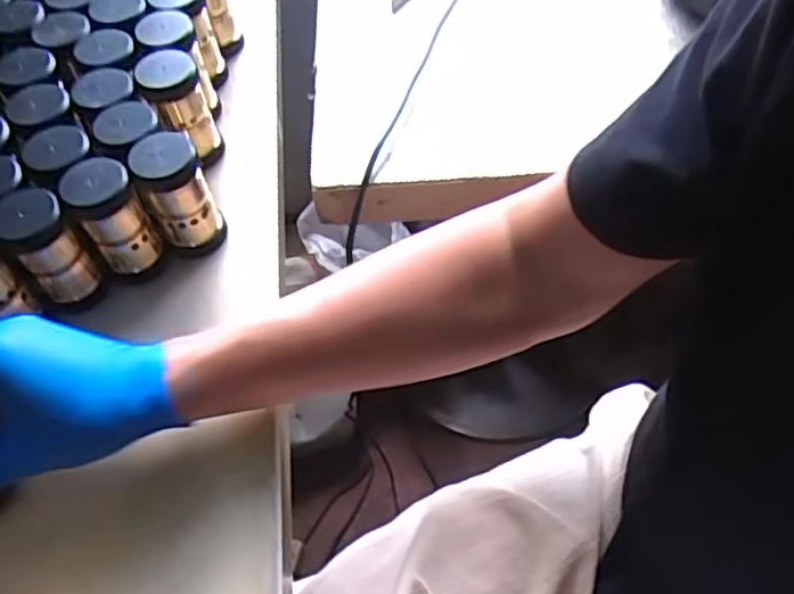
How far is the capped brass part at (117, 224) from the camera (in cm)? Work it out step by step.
Edges: (83, 160), (140, 276)
True size ≈ 8.8 cm
Size in pixels = √((140 - 83)² + (276 - 160)²) = 129 px
Focal length ≈ 700 px
Distance from the camera = focal length × true size / size in pixels = 700 × 8.8 / 129 = 47.8 cm
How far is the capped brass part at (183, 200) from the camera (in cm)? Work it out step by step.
Edges: (151, 134), (201, 254)
True size ≈ 9.2 cm
Size in pixels = √((201 - 151)² + (254 - 134)²) = 130 px
Distance from the camera = focal length × true size / size in pixels = 700 × 9.2 / 130 = 49.5 cm
